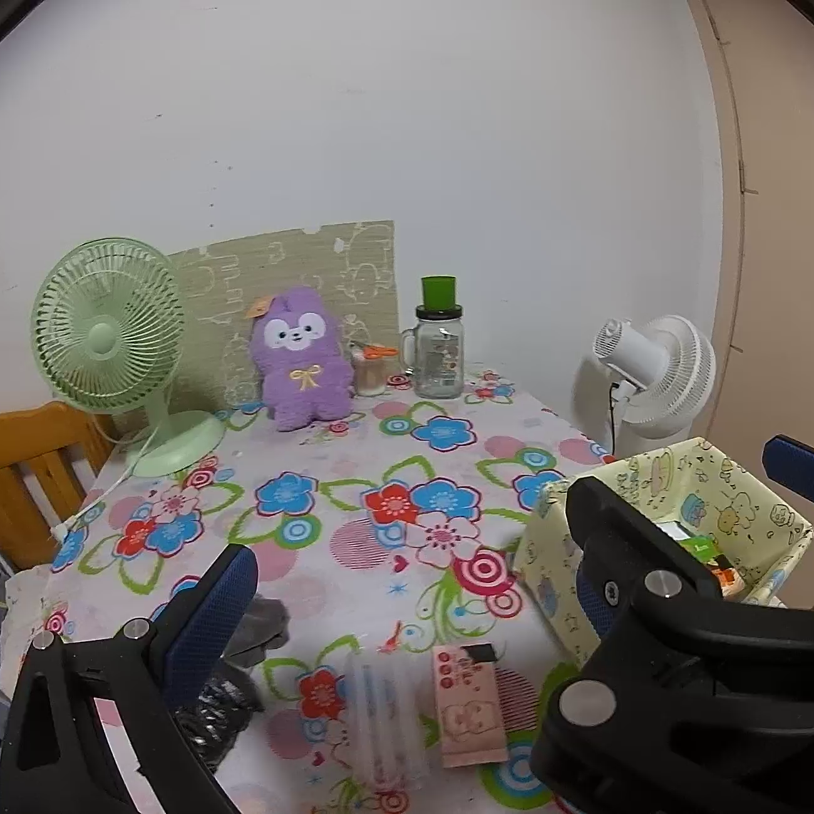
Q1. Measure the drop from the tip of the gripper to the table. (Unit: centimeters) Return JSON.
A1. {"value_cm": 16.1}

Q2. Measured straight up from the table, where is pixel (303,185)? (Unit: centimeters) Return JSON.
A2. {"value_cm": 35.6}

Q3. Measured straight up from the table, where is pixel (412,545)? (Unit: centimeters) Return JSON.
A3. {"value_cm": 0.0}

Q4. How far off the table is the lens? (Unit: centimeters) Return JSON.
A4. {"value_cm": 25.7}

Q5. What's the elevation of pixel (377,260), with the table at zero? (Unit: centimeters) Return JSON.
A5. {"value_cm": 21.1}

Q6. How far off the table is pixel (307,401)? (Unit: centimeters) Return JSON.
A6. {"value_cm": 4.0}

